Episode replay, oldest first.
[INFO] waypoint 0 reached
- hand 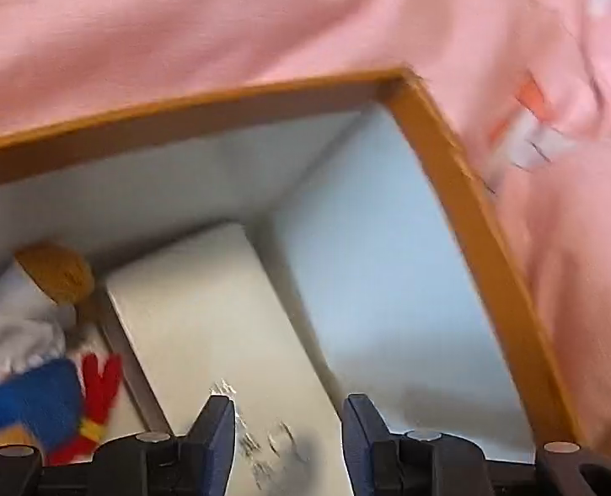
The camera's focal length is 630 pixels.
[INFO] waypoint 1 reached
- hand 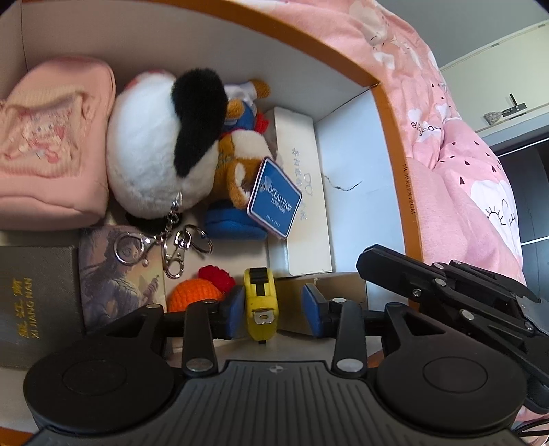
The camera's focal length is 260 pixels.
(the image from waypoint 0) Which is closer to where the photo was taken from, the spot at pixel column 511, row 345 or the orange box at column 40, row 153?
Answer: Pretty sure it's the orange box at column 40, row 153.
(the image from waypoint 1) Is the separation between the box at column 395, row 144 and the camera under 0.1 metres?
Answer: nope
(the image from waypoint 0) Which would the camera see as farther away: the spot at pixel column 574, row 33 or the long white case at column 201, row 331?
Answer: Probably the spot at pixel column 574, row 33.
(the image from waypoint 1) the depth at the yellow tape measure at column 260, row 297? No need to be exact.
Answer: That's 0.14 metres.
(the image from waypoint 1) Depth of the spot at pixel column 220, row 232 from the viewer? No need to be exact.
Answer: 0.16 metres.
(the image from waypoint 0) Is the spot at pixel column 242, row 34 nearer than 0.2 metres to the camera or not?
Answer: nope
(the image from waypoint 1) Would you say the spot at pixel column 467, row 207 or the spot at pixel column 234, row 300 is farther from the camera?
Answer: The spot at pixel column 467, row 207 is further away.
